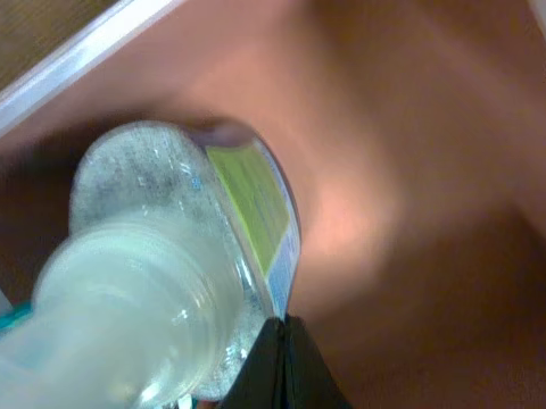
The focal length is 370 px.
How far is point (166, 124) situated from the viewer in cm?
19.8

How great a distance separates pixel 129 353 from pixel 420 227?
0.512ft

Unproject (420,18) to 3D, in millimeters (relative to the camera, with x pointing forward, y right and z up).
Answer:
(165, 68, 85)

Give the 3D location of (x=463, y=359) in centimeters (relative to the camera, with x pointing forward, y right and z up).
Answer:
(18.4, 9.8, -8.0)

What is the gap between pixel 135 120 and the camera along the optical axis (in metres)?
0.20

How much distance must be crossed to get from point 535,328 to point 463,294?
0.115 feet

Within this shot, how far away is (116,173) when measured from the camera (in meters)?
0.10

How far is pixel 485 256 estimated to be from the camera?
0.18m

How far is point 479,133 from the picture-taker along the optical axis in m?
0.17

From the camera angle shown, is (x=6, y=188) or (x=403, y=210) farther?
(x=403, y=210)

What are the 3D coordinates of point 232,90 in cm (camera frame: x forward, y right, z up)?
(18.9, -2.0, 5.8)

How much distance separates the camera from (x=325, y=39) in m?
0.17

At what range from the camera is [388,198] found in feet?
0.61

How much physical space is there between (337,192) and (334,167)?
13 mm

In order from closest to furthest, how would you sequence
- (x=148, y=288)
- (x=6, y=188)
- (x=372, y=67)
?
(x=148, y=288) → (x=6, y=188) → (x=372, y=67)

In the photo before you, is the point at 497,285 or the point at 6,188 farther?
the point at 497,285

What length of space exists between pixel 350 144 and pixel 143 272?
13.2 centimetres

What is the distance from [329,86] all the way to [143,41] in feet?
0.31

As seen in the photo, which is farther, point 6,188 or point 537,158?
point 6,188

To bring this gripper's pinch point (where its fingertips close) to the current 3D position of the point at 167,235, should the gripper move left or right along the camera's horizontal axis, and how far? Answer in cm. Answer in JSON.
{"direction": "left", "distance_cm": 2.7}

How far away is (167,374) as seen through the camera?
0.253 feet

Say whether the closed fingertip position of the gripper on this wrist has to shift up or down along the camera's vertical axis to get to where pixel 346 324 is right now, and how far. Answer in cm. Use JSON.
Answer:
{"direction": "down", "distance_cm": 3.3}

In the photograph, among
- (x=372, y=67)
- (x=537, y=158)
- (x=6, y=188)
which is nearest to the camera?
(x=537, y=158)

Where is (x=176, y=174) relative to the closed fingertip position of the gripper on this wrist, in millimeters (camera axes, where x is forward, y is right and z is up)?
(2, -28, 42)

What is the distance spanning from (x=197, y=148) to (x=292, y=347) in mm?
56

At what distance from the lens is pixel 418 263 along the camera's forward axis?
0.623 feet

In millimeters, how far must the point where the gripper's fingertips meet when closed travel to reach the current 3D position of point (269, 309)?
14
